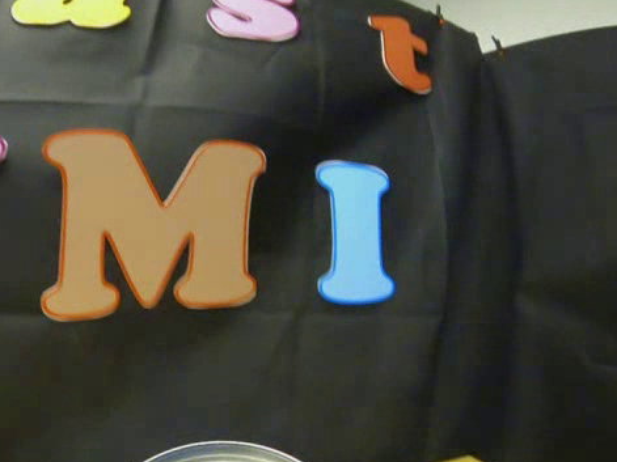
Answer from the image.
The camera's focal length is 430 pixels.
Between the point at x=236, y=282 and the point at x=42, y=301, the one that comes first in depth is the point at x=42, y=301.
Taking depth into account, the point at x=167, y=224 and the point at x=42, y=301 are 21.8cm apart.
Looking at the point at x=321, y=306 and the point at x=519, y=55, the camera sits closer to the point at x=321, y=306.
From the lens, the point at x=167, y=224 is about 56.8cm away.
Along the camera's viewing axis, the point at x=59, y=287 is 48.8cm out.
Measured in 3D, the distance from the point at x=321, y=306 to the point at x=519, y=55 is 91.7cm.
